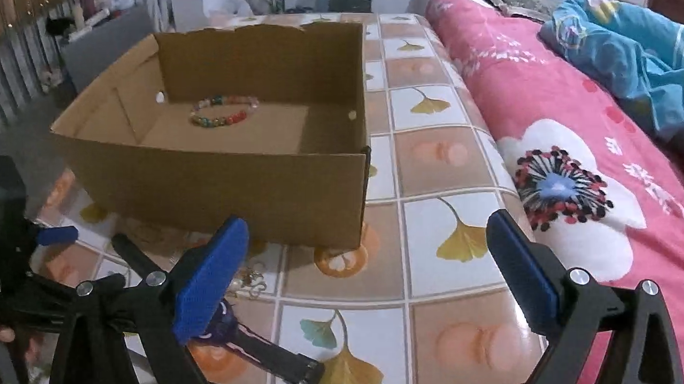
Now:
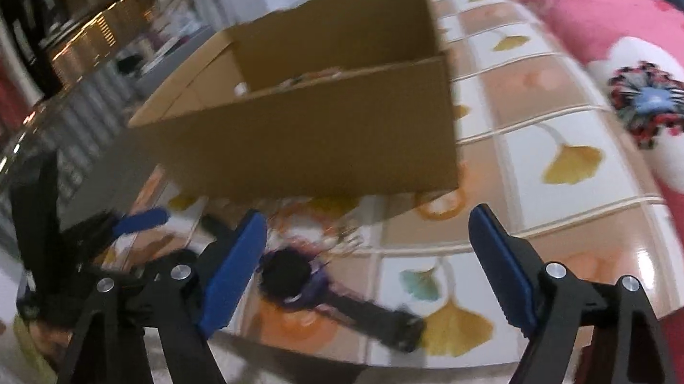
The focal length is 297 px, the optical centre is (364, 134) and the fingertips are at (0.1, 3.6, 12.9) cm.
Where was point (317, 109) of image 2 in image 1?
[237, 173]
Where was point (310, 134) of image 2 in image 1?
[227, 189]
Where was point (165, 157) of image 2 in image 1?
[82, 171]
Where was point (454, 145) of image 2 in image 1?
[359, 215]
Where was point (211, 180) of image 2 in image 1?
[123, 200]
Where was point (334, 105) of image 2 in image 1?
[254, 172]
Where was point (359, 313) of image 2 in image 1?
[265, 354]
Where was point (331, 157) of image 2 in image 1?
[243, 209]
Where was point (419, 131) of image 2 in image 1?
[329, 204]
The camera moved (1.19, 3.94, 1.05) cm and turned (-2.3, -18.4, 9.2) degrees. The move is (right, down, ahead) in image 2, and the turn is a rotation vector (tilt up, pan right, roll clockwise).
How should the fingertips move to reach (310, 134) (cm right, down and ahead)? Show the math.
In image 1: (227, 189)
Lens distortion: too large to triangulate
Estimated depth ≈ 19.2 cm
Right of the camera = (x - centre x) × depth / focal length = (310 - 364) × 19.2 / 297 = -3.5 cm
Down from the camera = (y - centre y) × depth / focal length = (134 - 134) × 19.2 / 297 = 0.0 cm
Offset = (right, down, depth) - fingertips = (-3.5, 0.0, 19.2) - (0.1, 3.6, 12.9) = (-3.6, -3.6, 6.3) cm
Between the fingers? no
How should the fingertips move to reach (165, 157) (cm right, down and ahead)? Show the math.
In image 1: (82, 171)
Lens distortion: too large to triangulate
Estimated depth ≈ 24.7 cm
Right of the camera ≈ -19.9 cm
Down from the camera ≈ 2.3 cm
Offset = (right, down, depth) - fingertips = (-19.9, 2.3, 24.7) - (0.1, 3.6, 12.9) = (-20.0, -1.3, 11.8) cm
Between the fingers? no
